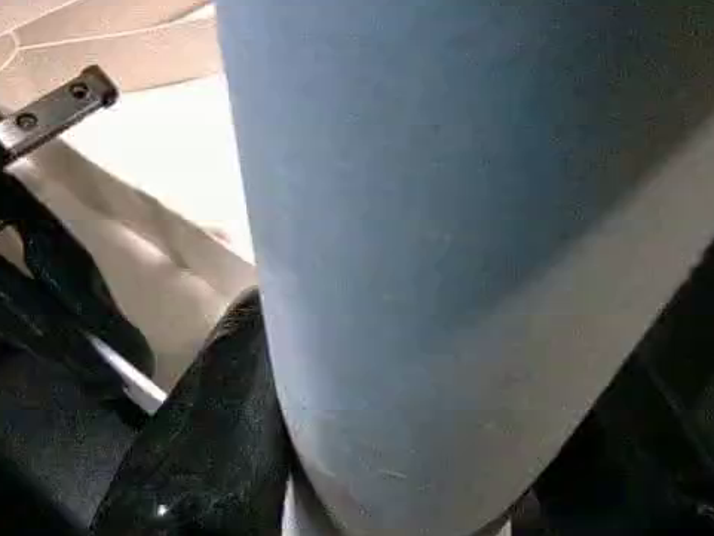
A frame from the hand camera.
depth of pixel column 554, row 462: 0.08 metres
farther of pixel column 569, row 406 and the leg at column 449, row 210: Pixel column 569, row 406
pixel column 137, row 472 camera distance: 0.06 metres
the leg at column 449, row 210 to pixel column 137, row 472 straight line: 0.04 metres
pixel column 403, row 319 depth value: 0.05 metres
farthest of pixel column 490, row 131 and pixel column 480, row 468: Pixel column 480, row 468
